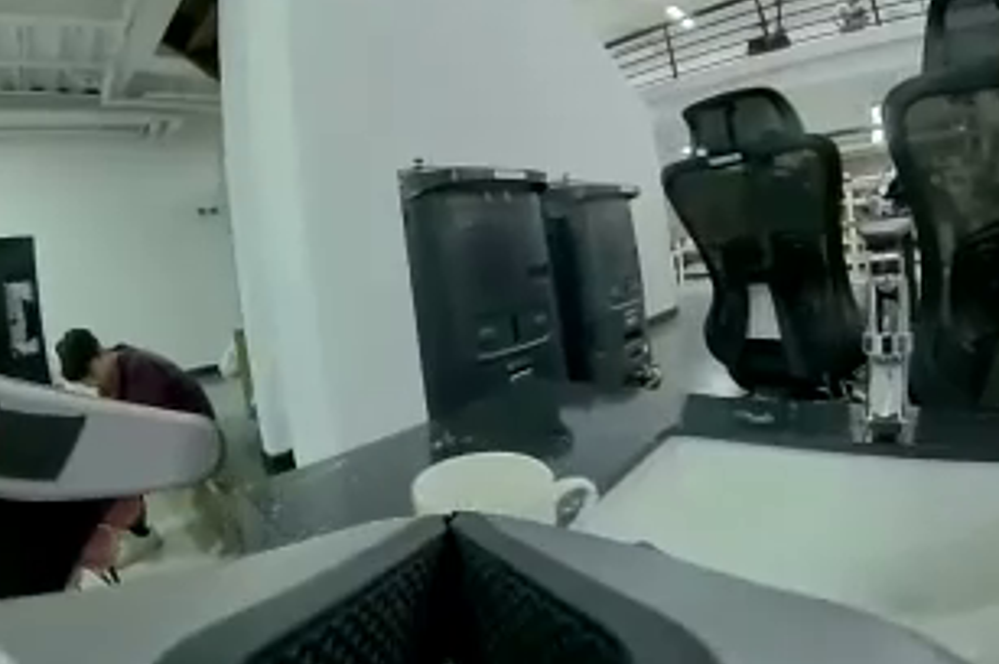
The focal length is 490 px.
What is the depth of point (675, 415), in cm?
54.4
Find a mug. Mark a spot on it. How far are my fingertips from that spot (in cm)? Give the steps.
Where the fingertips would meet: at (430, 510), depth ~ 10.7 cm
Mug: at (509, 486), depth ~ 27.1 cm
Forward = object depth - fingertip depth = 27.1 - 10.7 = 16.4 cm
Right of the fingertips ~ 3.5 cm
Down from the fingertips ~ 6.7 cm
Straight-line distance = sqrt(forward**2 + right**2 + down**2) = sqrt(16.4**2 + 3.5**2 + 6.7**2) = 18.1 cm
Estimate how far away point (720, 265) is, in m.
1.322
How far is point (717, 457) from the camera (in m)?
0.439
